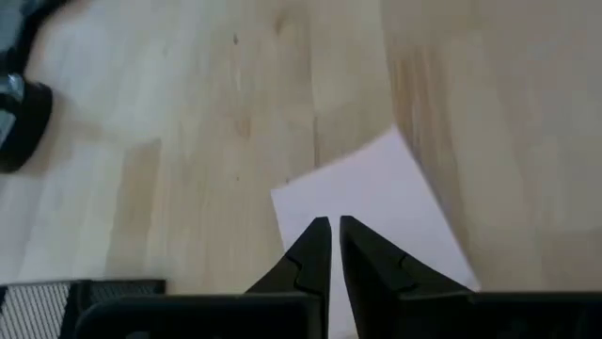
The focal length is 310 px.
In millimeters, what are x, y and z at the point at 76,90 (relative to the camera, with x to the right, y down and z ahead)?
(-264, -95, 351)

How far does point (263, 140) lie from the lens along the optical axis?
19.4cm

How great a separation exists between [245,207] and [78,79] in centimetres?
31.6

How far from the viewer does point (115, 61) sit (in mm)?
324

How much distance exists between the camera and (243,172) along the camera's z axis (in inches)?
7.69

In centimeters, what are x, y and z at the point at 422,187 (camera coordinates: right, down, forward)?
(5.5, 0.7, 14.0)

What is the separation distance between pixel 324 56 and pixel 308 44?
0.69 inches

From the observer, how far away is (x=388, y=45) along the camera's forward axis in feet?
0.553

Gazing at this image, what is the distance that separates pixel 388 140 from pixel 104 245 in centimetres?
23.6

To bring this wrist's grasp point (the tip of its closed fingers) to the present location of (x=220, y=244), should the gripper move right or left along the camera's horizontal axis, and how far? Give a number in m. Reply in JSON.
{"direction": "left", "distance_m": 0.061}

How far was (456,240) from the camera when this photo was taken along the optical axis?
0.128 meters

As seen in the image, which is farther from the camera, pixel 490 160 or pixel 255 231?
pixel 255 231

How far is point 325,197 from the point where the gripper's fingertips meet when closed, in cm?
5.3

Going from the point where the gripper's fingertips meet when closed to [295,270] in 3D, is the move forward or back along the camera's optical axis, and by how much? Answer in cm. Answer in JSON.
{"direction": "back", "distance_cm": 4.3}

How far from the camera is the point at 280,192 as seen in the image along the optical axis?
0.177m

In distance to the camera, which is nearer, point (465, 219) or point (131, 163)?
point (465, 219)

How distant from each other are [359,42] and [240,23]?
0.361 feet

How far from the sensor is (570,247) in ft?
0.361

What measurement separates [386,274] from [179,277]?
0.172m

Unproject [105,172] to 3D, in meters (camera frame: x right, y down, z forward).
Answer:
(-0.179, 0.000, 0.274)

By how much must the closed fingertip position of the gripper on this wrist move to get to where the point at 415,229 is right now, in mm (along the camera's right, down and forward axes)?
(41, 7, 28)

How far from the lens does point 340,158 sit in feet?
0.539

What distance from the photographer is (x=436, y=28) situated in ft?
0.517

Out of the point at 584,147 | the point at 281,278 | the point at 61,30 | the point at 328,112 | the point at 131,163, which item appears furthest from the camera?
the point at 61,30

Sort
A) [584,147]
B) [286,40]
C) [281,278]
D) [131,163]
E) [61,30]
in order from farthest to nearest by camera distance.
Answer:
[61,30] > [131,163] > [286,40] > [584,147] > [281,278]

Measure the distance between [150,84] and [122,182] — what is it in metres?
0.093

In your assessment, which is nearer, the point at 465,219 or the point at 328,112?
the point at 465,219
